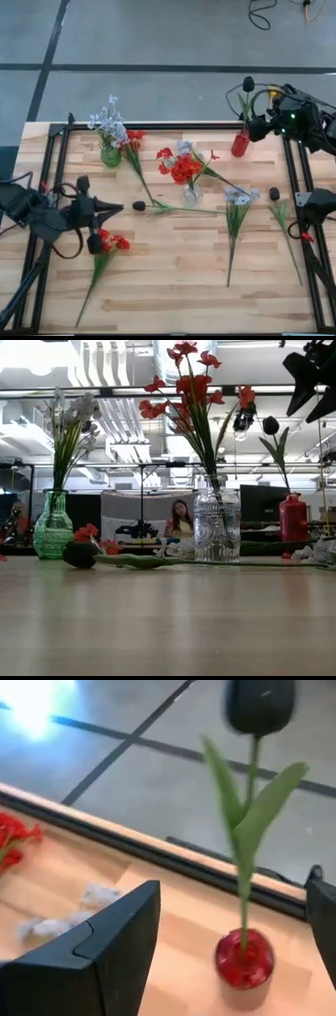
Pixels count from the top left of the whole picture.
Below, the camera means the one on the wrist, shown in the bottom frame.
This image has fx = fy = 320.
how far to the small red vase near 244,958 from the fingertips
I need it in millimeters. Looks like 170 mm.
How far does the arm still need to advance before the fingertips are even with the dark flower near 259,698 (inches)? That'd be 2.2 in.
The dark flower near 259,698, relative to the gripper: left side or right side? Going by the photo, right.
